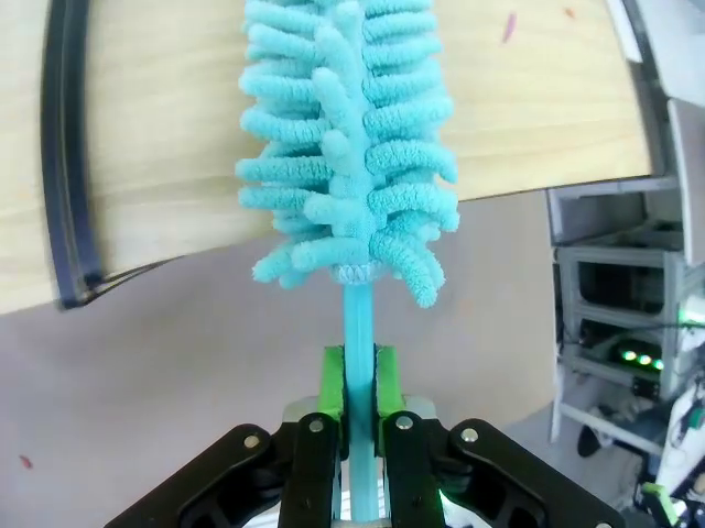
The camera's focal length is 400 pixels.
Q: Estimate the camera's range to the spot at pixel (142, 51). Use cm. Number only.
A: 14.7
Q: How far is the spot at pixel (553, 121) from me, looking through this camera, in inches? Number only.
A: 8.9
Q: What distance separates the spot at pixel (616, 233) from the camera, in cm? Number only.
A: 196.3
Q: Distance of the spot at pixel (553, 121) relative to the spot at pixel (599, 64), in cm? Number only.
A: 9.2
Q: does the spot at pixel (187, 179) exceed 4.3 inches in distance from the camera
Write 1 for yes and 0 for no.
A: 1
